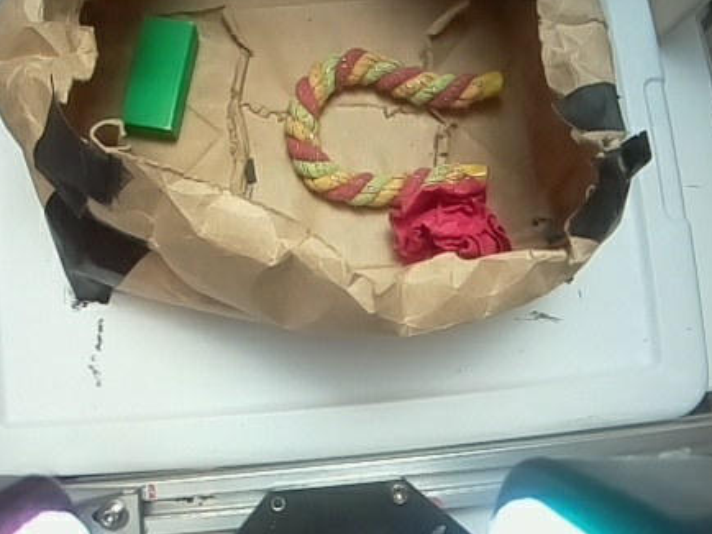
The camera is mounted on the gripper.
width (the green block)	32 mm
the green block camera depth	283 mm
